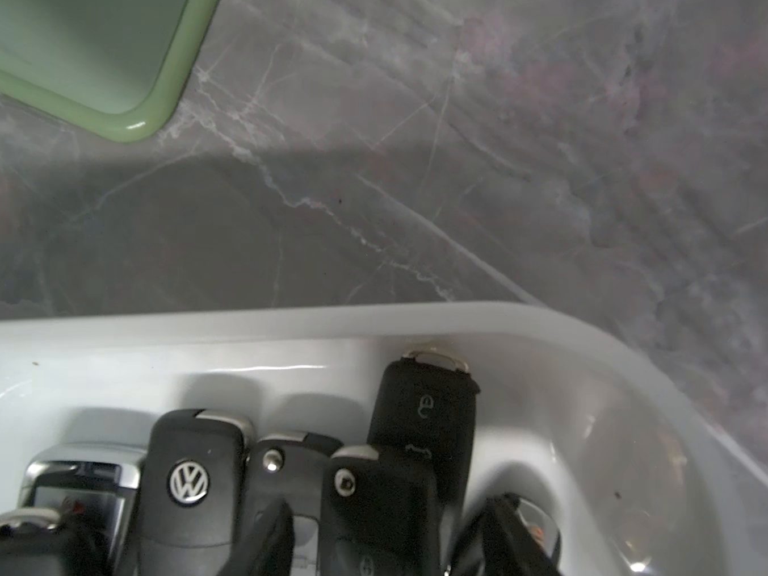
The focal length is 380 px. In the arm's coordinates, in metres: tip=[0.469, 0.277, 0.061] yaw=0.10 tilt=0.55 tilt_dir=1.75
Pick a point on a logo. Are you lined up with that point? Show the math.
Logo: pixel (190, 475)
Spot straight below the gripper: (379, 498)
Offset right in the picture ≈ -0.061 m
Offset up in the picture ≈ 0.001 m
Picture right, in the arm's axes = (cos(yaw), sin(yaw)) = (cos(0.10), sin(0.10)) = (0.995, 0.100)
Picture up, in the arm's axes = (-sin(yaw), cos(yaw)) = (-0.100, 0.995)
Move = offset right · picture right + offset up · picture up = -0.061 · (0.995, 0.100) + 0.001 · (-0.100, 0.995) = (-0.061, -0.005) m
Target = tip + move = (0.469, 0.277) + (-0.061, -0.005) = (0.408, 0.272) m
Length of the move = √((-0.061)² + (-0.005)²) = 0.061 m
Lined up (within 0.02 m)? 0.061 ≥ 0.02, so no
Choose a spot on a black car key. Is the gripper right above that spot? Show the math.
Black car key: pixel (379, 501)
Spot straight below the gripper: (379, 498)
Offset right in the picture ≈ 0.000 m
Offset up in the picture ≈ -0.001 m
Picture right, in the arm's axes = (cos(yaw), sin(yaw)) = (cos(0.10), sin(0.10)) = (0.995, 0.100)
Picture up, in the arm's axes = (-sin(yaw), cos(yaw)) = (-0.100, 0.995)
Move = offset right · picture right + offset up · picture up = 0.000 · (0.995, 0.100) + (-0.001) · (-0.100, 0.995) = (0.000, -0.001) m
Target = tip + move = (0.469, 0.277) + (0.000, -0.001) = (0.469, 0.276) m
Length of the move = √(0.000² + (-0.001)²) = 0.001 m
Lined up (within 0.02 m)? 0.001 < 0.02, so yes
